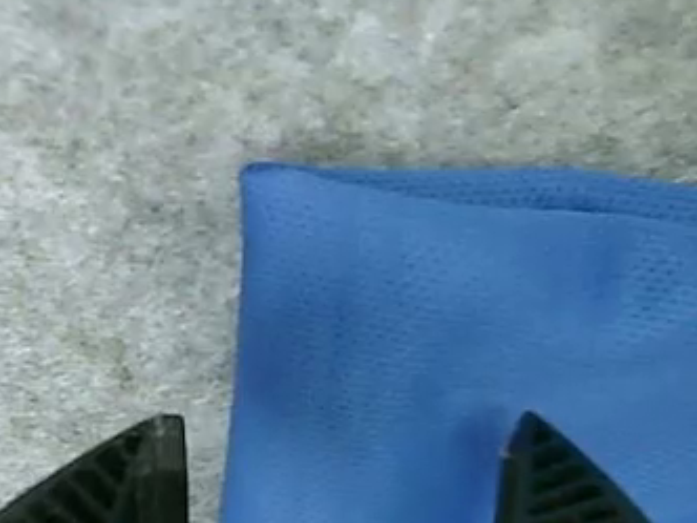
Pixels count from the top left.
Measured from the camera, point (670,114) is 145 mm away.
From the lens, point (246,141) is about 140 mm away.
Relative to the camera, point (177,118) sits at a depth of 137 mm.
